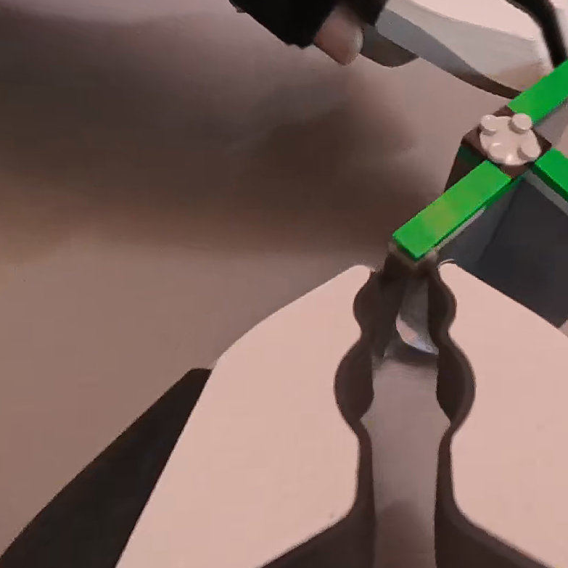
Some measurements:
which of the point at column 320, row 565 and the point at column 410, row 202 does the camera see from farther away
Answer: The point at column 410, row 202.
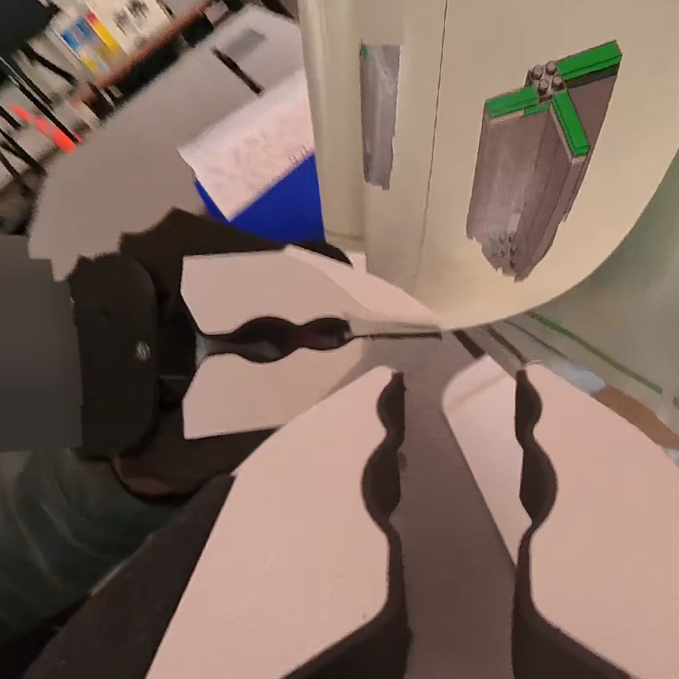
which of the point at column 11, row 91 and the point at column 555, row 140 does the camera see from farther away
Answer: The point at column 11, row 91.
